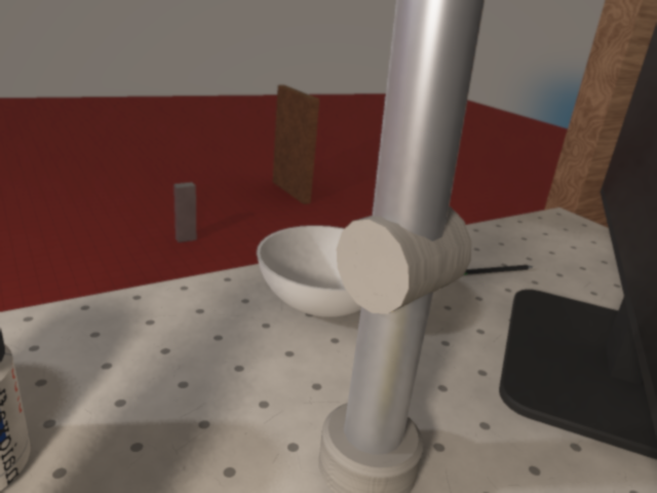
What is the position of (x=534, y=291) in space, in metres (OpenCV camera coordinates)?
(0.235, 0.051, 0.611)

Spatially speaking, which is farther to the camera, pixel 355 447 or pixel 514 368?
pixel 514 368

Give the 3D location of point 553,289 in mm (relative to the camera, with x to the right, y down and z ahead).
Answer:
(271, 51, 642)

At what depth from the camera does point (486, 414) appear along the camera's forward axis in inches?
17.06

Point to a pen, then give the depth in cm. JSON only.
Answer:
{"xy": [497, 269], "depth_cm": 66.3}

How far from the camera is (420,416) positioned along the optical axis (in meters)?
0.424

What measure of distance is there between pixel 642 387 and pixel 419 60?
38.7 cm

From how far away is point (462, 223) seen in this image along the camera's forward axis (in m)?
0.298

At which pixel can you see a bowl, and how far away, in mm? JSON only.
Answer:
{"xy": [308, 267], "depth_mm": 604}

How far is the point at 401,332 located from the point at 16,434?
0.243 m

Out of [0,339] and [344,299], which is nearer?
[0,339]

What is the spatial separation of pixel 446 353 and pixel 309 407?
152mm

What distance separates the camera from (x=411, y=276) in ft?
0.871

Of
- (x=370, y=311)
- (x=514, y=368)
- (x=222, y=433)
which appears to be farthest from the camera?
(x=514, y=368)

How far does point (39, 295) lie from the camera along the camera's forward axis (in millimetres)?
1672

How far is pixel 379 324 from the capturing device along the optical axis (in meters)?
0.300

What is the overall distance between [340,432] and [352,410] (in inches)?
1.07

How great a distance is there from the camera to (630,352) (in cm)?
46.4

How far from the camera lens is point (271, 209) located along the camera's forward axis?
249.6 cm
